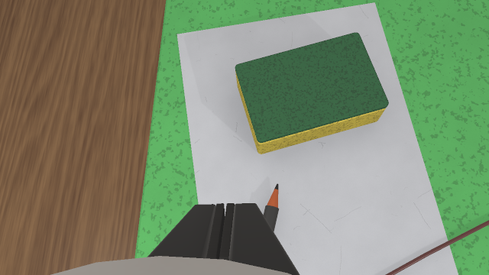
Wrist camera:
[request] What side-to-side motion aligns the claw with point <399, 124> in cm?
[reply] 14.1 right
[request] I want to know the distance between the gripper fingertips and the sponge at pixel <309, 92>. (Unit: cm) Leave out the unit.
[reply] 25.3
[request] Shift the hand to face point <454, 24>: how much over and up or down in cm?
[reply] 20.6 right, 5.0 up
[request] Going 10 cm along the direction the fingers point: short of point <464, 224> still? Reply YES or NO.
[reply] YES
